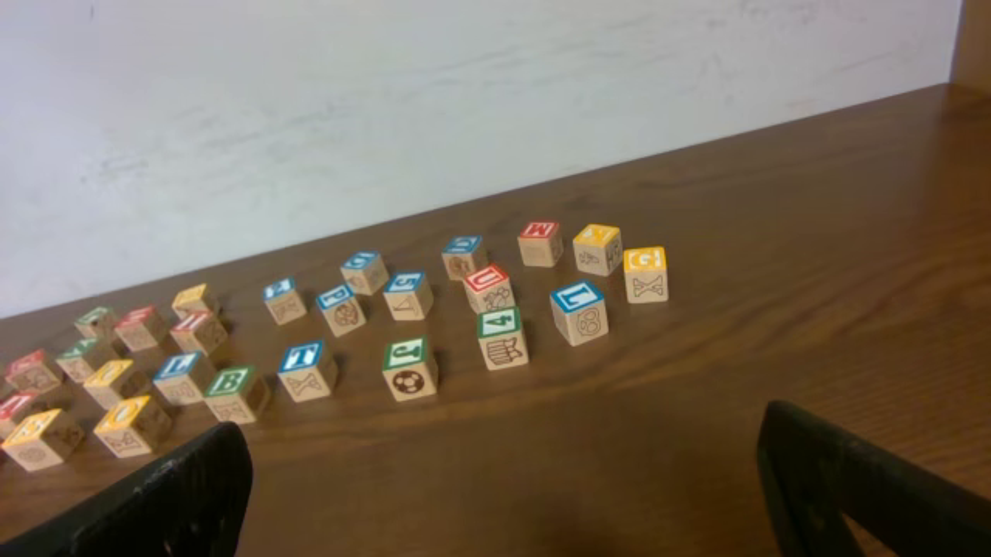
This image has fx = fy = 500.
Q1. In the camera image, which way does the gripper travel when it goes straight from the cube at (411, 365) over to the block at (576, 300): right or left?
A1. right

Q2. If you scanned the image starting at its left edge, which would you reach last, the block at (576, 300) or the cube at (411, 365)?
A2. the block

